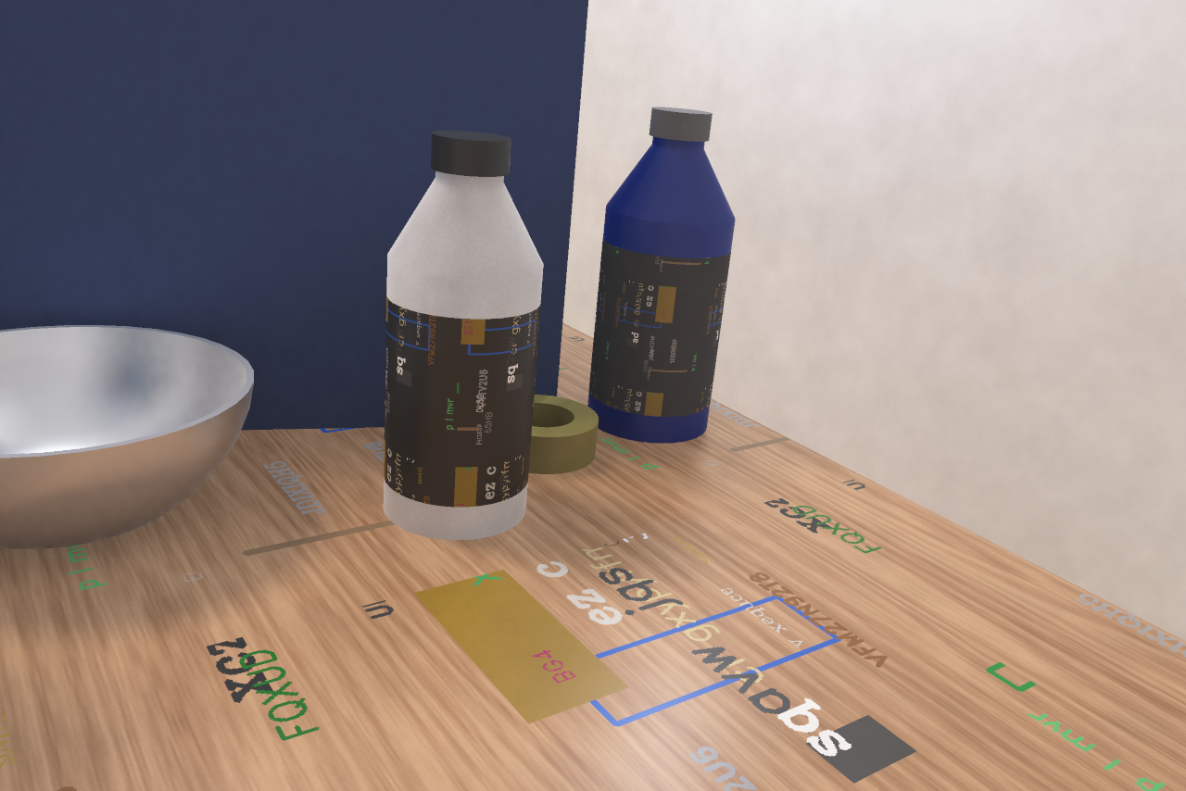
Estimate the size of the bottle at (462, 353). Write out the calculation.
Actual size ≈ 16.0 cm
Opposite edges: (458, 539), (468, 131)
Size in the image = √((468 − 458)² + (539 − 131)²) = 408 px
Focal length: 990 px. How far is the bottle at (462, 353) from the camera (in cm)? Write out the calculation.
Distance = focal length × actual size / size in the image = 990 × 16.0 / 408 = 38.8 cm
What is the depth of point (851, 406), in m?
0.808
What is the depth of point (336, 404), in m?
0.493
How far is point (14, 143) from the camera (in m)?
0.416
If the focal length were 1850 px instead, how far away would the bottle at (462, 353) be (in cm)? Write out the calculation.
Distance = focal length × actual size / size in the image = 1850 × 16.0 / 408 = 72.5 cm
